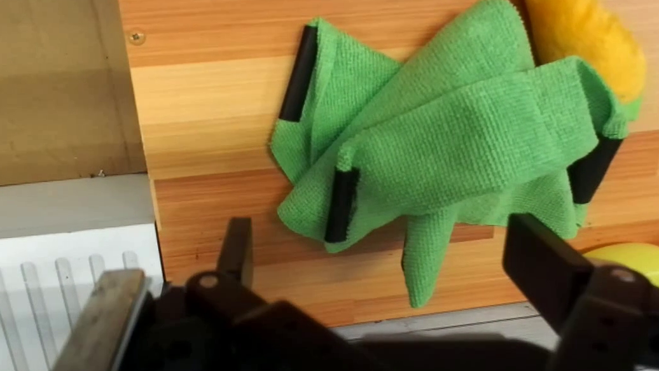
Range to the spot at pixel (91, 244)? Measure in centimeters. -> 26.2
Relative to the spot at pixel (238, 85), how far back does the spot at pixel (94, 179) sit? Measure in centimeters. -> 10.1
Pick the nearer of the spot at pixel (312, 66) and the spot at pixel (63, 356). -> spot at pixel (63, 356)
